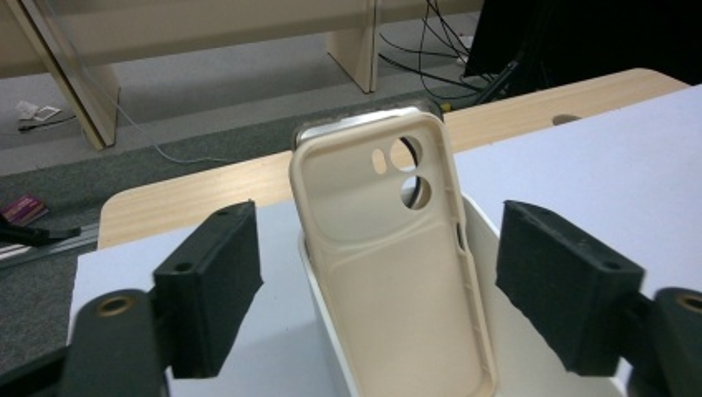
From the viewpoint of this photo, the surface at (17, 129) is 1.56 metres away.
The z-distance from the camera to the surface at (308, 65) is 2.04 metres.
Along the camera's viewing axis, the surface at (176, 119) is 1.64 metres out.
